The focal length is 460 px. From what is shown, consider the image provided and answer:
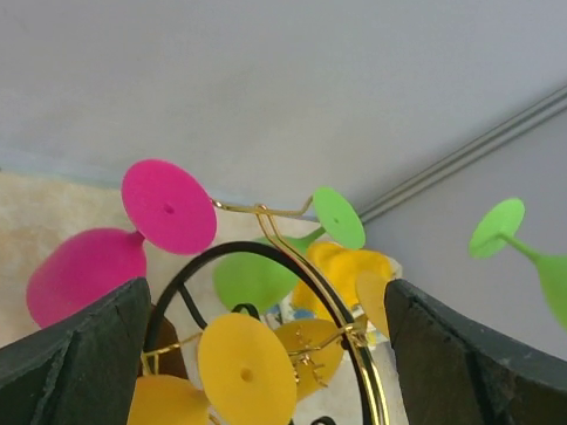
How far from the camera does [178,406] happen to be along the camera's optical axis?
293mm

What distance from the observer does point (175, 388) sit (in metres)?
0.303

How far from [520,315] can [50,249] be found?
77.1cm

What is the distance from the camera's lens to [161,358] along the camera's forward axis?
0.521 m

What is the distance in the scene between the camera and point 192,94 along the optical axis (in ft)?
1.803

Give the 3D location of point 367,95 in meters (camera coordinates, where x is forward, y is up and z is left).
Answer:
(0.660, 0.165, -0.118)

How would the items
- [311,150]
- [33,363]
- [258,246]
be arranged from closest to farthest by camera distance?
[33,363] < [258,246] < [311,150]

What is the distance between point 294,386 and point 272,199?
23.31 inches

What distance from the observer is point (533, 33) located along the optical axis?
0.649 metres

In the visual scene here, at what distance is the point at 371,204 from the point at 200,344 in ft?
2.668

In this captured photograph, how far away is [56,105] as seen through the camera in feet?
1.630

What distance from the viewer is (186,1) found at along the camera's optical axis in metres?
0.434

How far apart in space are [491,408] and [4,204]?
54.0cm

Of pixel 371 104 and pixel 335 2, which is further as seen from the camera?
pixel 371 104

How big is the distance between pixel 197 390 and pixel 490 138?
30.35 inches

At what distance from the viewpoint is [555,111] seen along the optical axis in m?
0.822

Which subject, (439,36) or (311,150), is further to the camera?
(311,150)

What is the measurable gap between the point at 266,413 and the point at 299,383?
10.5 cm

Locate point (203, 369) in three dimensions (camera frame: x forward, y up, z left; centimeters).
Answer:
(24.5, -8.6, 4.4)

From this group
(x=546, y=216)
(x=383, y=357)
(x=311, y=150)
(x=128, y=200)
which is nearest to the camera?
(x=128, y=200)

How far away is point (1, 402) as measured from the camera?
2.55 inches

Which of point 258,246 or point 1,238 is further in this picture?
point 1,238

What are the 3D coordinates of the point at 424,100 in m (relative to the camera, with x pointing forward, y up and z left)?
(0.720, 0.173, -0.217)
